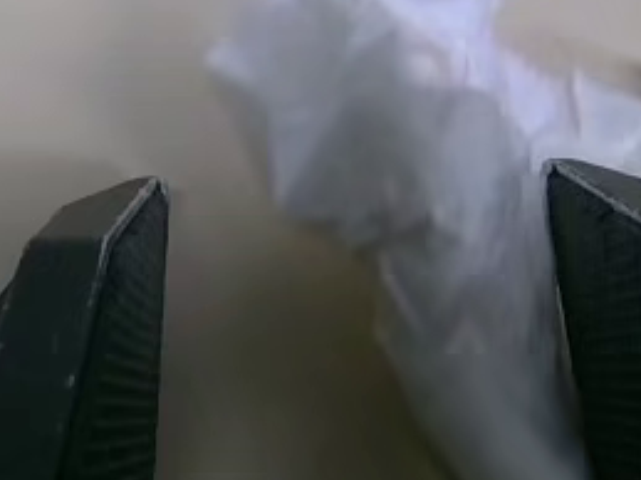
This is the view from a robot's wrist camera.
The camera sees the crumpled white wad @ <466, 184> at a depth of 9 cm.
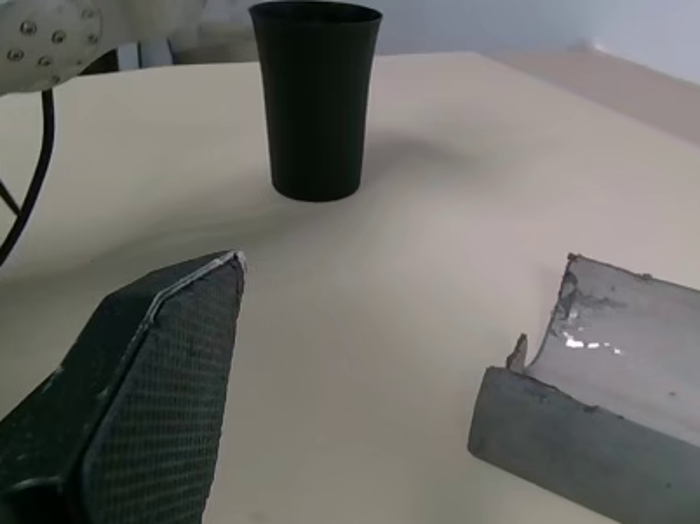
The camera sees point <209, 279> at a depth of 9 cm.
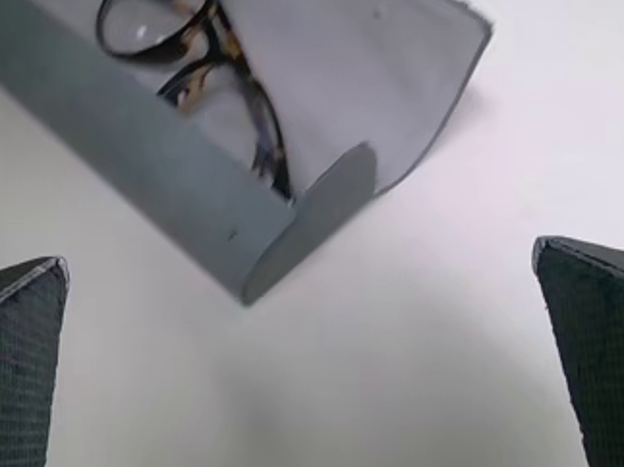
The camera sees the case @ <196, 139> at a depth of 20 cm.
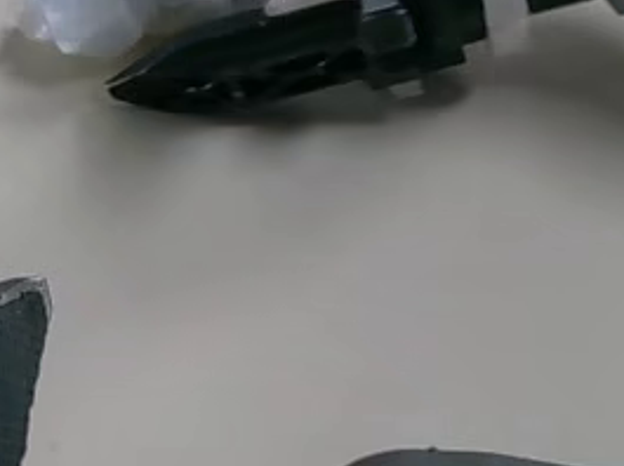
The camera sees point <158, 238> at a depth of 24 cm.
